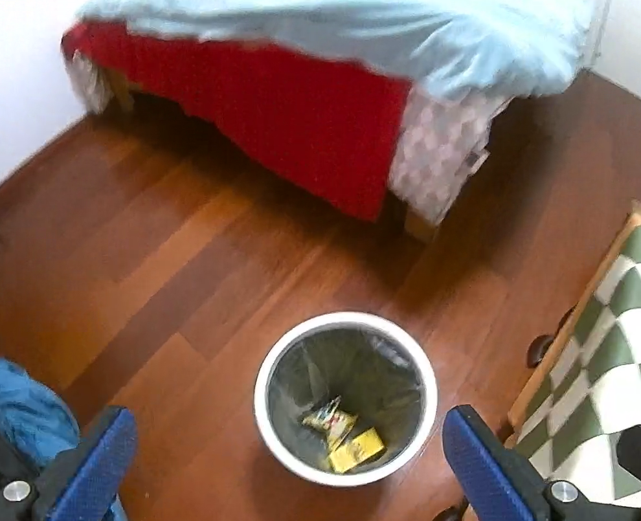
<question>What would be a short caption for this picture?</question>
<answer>Bedroom floor seen from a gripper camera</answer>
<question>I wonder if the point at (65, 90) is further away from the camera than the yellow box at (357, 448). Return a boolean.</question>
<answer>True</answer>
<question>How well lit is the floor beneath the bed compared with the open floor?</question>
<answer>The floor beneath the bed is in shadow and looks darker than the open floor.</answer>
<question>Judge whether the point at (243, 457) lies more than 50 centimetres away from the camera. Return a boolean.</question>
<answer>True</answer>
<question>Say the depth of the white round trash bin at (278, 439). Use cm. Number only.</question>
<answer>50.9</answer>
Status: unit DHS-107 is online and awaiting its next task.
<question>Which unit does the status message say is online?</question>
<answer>DHS-107</answer>
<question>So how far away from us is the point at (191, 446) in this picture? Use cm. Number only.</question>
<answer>72.0</answer>
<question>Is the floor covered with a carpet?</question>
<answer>No, it's bare wood.</answer>
